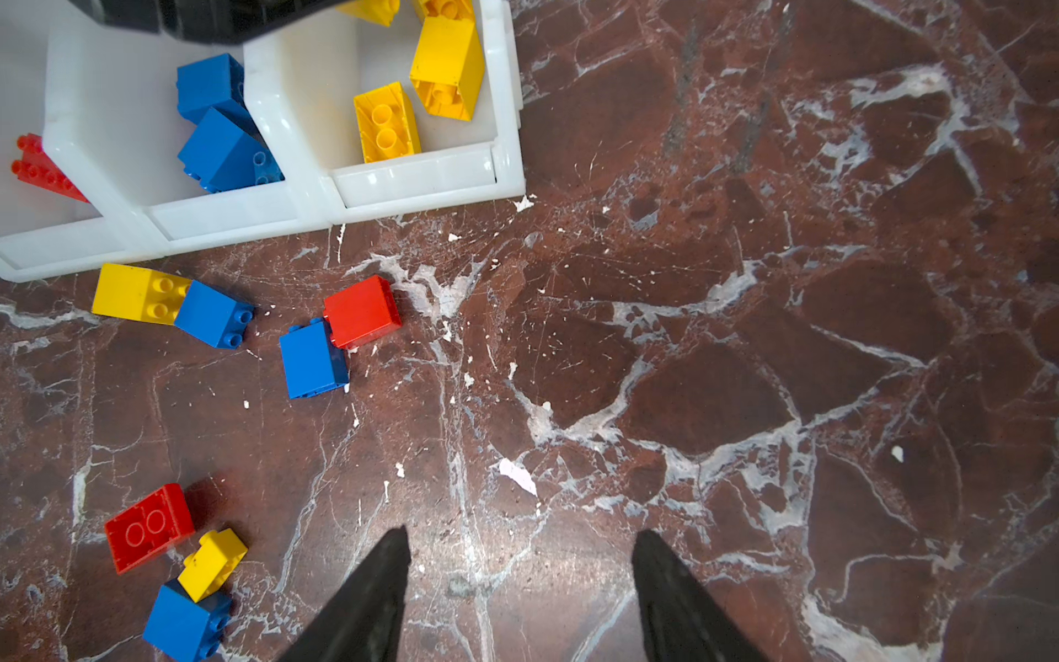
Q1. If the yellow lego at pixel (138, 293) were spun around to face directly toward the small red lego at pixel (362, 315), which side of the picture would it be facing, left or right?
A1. right

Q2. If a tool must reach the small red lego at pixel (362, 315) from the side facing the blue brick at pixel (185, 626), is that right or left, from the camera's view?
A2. left

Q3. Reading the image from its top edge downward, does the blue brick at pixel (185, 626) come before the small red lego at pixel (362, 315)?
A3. no

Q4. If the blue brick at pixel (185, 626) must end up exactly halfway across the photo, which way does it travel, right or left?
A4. right

